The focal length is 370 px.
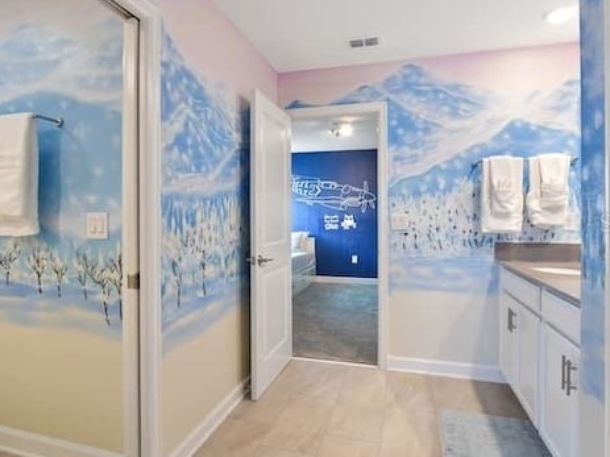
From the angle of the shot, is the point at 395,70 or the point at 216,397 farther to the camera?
the point at 395,70

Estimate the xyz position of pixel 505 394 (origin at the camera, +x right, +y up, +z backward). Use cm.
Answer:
(133, -111, -258)

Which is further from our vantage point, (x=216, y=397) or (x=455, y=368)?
(x=455, y=368)

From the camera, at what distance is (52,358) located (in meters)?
1.80

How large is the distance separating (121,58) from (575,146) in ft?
9.53

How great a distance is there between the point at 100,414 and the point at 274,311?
1.27 m

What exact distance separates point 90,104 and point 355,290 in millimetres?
4873

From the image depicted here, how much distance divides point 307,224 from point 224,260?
4.51 metres

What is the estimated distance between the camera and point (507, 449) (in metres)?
1.95

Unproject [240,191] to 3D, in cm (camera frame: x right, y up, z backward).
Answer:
(-44, 25, -250)

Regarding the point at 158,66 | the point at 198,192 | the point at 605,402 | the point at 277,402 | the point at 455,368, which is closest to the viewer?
the point at 605,402

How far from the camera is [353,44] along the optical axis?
2606mm

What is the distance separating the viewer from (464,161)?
9.25 ft

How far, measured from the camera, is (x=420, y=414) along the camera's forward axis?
2298 millimetres

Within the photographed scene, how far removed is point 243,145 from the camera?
8.23ft

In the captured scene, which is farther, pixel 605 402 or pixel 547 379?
pixel 547 379

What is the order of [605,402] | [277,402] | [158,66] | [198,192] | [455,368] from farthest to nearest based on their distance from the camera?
[455,368] > [277,402] > [198,192] > [158,66] > [605,402]

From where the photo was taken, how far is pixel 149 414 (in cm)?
158

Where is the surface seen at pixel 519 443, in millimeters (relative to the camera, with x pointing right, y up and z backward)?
(1105, -1108, -2004)

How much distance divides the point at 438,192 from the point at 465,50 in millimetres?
1041

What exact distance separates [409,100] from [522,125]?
809mm

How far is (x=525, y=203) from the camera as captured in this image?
2.66m

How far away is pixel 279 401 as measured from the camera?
95.6 inches
